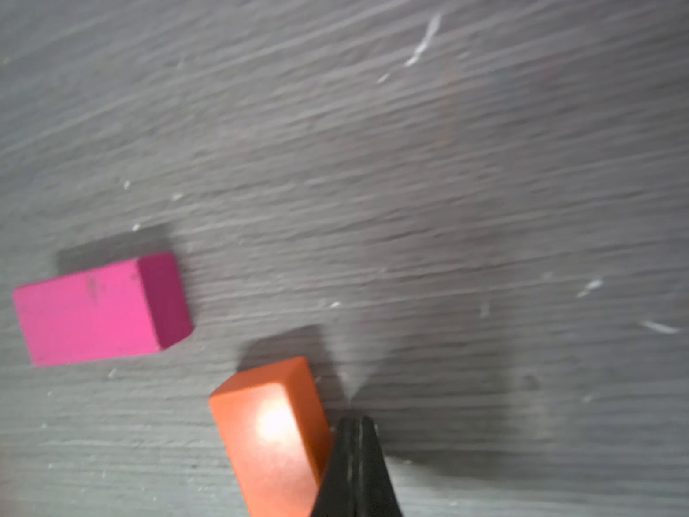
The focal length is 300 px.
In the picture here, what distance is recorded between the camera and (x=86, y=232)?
118mm

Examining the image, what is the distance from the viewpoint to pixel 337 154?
0.086 metres

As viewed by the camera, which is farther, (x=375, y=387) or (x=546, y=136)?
(x=375, y=387)

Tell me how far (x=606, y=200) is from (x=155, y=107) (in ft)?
0.442

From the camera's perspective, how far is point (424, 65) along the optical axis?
7.7 centimetres

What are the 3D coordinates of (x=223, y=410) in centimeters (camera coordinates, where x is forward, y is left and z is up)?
(9.0, 3.6, -4.3)

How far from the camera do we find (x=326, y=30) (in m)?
0.083

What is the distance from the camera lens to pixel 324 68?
84mm

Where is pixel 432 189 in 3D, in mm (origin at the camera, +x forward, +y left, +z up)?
(80, -24, 18)

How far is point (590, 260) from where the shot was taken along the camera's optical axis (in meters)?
0.071

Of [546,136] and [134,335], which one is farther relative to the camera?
[134,335]

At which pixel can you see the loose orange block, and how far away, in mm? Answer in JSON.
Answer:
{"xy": [272, 435], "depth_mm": 87}

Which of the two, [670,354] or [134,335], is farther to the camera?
[134,335]

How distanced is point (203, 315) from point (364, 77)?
0.089 m

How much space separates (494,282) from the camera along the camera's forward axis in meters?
0.079

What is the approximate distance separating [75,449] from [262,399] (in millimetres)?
118

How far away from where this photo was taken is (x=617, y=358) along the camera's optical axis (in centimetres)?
7.2

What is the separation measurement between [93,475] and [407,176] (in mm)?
181
